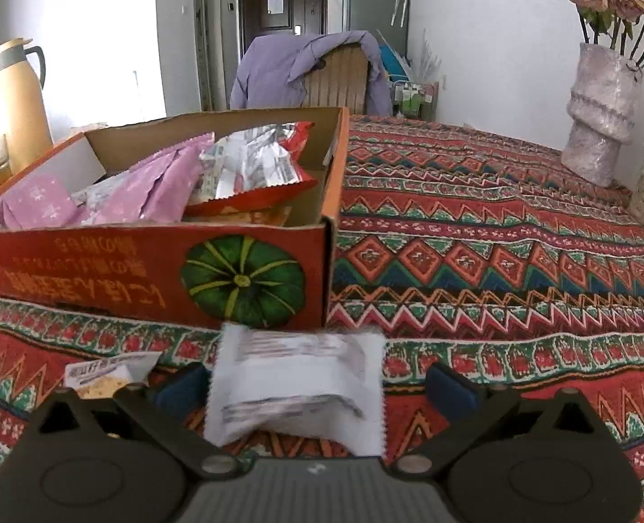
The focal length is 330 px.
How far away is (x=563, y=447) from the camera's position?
48 millimetres

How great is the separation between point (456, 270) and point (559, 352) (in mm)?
90

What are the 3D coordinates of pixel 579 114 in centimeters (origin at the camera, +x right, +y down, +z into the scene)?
(42.1, -25.2, 38.6)

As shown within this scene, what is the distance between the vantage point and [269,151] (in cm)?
20.7

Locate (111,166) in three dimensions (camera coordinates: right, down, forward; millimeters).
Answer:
(-264, -127, 350)

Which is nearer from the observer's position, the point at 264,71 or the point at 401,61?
the point at 264,71

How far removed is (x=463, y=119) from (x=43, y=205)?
1551mm

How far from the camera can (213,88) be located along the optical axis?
3.460 meters

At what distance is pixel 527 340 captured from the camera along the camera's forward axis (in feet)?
0.543

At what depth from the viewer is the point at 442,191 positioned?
0.316m

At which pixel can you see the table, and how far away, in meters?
(497, 251), 0.236 meters

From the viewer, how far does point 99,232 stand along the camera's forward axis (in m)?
0.131

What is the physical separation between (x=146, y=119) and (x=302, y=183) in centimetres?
290.1

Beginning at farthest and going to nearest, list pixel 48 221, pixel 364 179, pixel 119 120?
pixel 119 120
pixel 364 179
pixel 48 221

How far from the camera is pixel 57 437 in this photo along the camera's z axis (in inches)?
1.88

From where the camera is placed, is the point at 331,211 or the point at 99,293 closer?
the point at 331,211

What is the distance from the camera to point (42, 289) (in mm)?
167

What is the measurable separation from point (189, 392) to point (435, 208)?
249 mm
